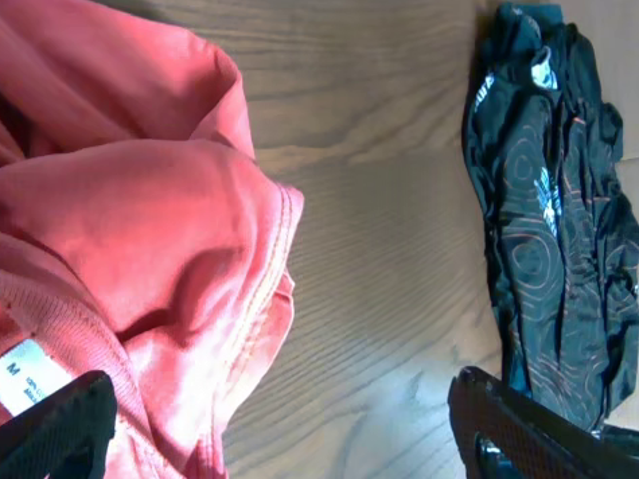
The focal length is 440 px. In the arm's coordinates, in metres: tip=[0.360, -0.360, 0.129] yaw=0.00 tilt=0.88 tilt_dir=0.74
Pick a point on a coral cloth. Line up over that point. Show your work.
Coral cloth: at (73, 218)
Where the gripper would land: (135, 348)
Offset right in the picture ≈ -0.025 m
Offset up in the picture ≈ 0.042 m
Picture right, in the arm's axes = (cos(yaw), sin(yaw)) = (cos(0.00), sin(0.00)) = (1.000, 0.000)
Picture up, in the arm's axes = (-sin(yaw), cos(yaw)) = (0.000, 1.000)
Move = offset right × picture right + offset up × picture up = -0.025 × (1.000, 0.000) + 0.042 × (0.000, 1.000) = (-0.025, 0.042) m
New position = tip + move = (0.360, -0.360) + (-0.025, 0.042) = (0.335, -0.318) m
Length of the move = √((-0.025)² + 0.042²) = 0.049 m
Lined up before the move (within 0.02 m)? 0.049 ≥ 0.02, so no
